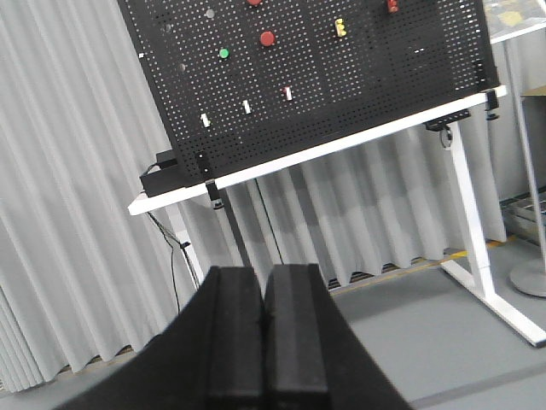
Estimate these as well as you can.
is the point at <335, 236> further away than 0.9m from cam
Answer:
Yes
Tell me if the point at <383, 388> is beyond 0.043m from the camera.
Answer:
Yes
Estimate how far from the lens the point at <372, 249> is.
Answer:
Approx. 2.04m
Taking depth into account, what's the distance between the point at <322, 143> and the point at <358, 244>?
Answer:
Approx. 0.94m
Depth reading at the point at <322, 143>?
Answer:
Approx. 1.25m
